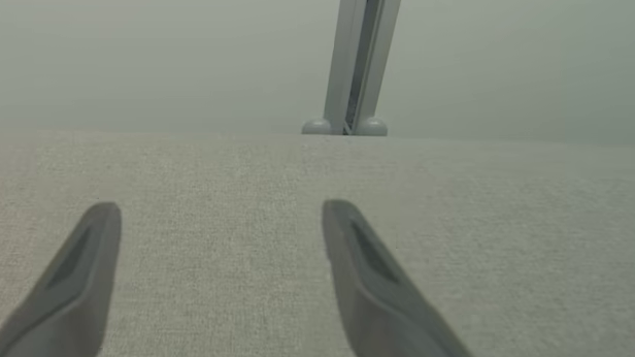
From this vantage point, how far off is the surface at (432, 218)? 30.3 cm
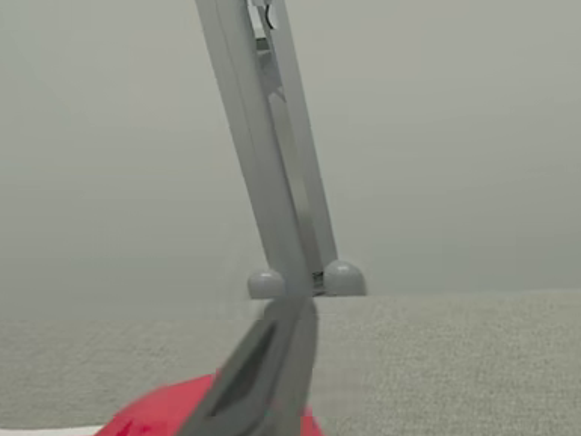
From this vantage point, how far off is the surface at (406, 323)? 38.8 cm
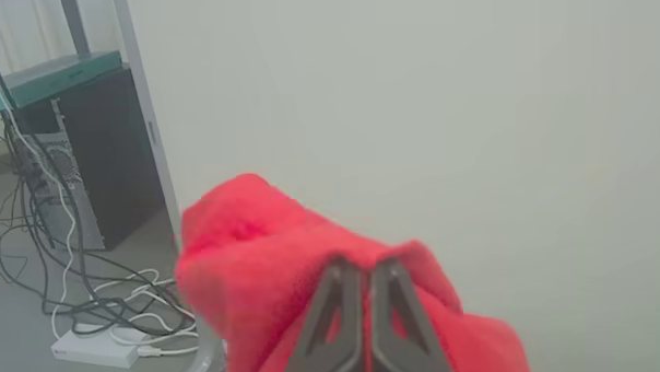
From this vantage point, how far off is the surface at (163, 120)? 79.3 cm
